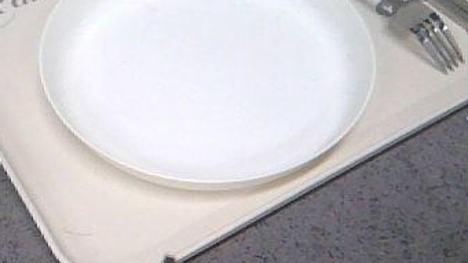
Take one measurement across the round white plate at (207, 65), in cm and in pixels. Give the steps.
True size ≈ 18.1 cm
Edges: (40, 66), (373, 66)
Apparent size = 373 - 40 = 333 px
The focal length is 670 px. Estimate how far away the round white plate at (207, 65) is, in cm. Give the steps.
Depth = focal length * true size / apparent size = 670 * 18.1 / 333 = 36.4 cm
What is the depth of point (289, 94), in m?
0.372
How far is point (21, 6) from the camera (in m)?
0.422
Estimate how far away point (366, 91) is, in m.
0.357
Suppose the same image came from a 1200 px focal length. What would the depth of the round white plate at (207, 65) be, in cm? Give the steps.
Depth = focal length * true size / apparent size = 1200 * 18.1 / 333 = 65.2 cm
